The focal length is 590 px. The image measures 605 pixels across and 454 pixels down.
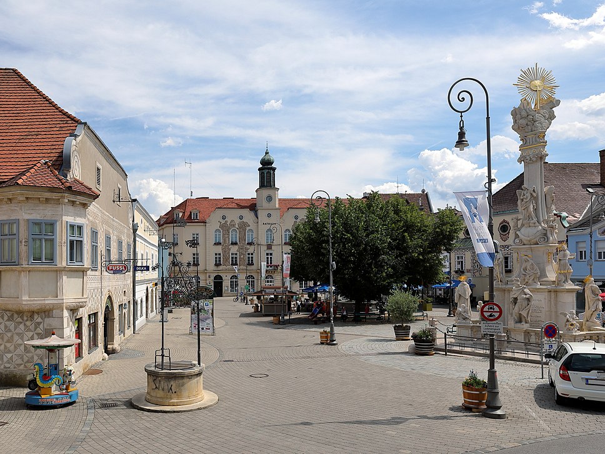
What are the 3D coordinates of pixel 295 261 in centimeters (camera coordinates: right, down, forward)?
(-51, 276, 4767)

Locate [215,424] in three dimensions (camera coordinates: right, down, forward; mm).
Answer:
(-1871, 4247, 12743)

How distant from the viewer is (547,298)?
23110 mm

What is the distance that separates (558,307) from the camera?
22905 mm

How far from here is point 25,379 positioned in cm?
1725

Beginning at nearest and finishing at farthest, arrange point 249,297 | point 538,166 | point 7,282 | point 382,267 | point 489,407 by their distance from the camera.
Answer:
point 489,407
point 7,282
point 538,166
point 382,267
point 249,297

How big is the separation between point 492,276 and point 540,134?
13493 millimetres

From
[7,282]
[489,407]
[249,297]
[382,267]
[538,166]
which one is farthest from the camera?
[249,297]

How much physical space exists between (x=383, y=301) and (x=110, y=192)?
23711 millimetres

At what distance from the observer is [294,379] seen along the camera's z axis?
1811 centimetres

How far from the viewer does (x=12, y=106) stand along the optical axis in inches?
819

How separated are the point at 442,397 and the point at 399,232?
26004 mm

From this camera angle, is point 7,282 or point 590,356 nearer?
point 590,356

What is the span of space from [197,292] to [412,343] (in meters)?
13.2

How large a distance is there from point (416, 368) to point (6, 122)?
1606 centimetres

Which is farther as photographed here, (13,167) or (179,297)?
(179,297)

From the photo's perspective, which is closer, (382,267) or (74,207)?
(74,207)

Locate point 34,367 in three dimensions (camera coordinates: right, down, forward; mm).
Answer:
(-7140, 3749, 16034)

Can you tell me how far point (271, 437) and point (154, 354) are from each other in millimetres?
14791

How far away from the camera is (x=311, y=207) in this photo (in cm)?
4458

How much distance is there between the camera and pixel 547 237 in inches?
939

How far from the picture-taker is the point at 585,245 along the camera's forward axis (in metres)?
43.2

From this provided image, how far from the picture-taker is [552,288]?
2293 cm
